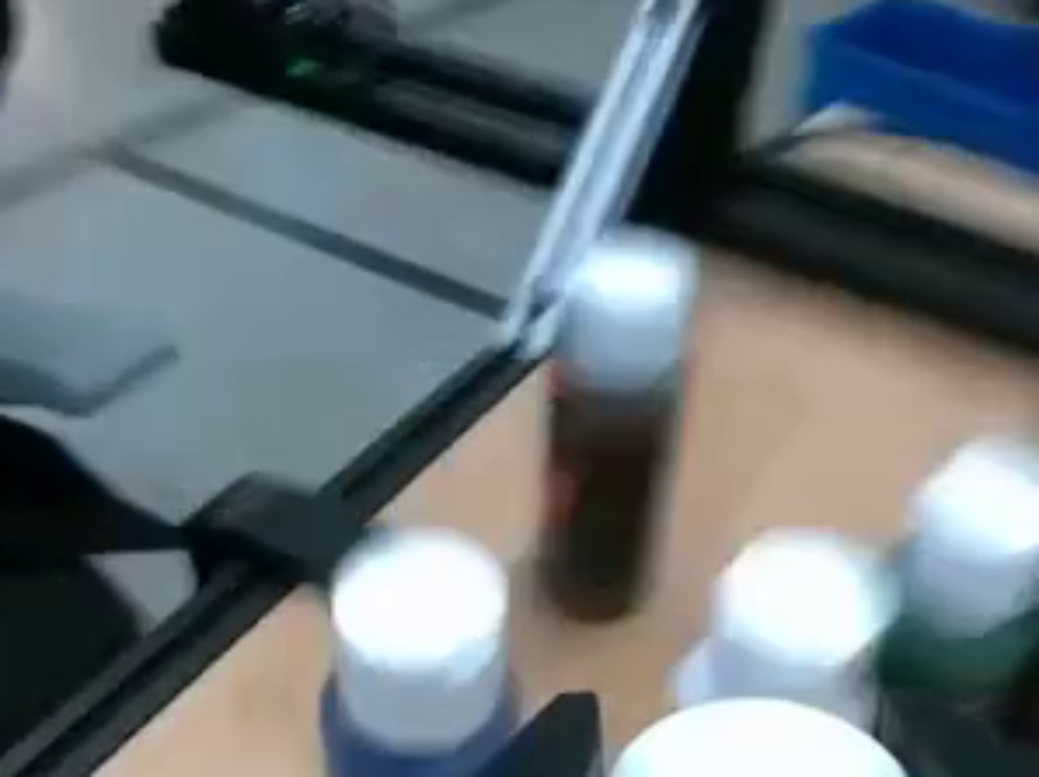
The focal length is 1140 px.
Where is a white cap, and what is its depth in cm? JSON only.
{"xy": [423, 597], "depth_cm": 17.1}
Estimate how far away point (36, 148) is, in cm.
221.4
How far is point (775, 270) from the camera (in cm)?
45.6
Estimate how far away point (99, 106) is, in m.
2.374
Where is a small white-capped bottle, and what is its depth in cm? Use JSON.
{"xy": [803, 590], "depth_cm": 18.0}
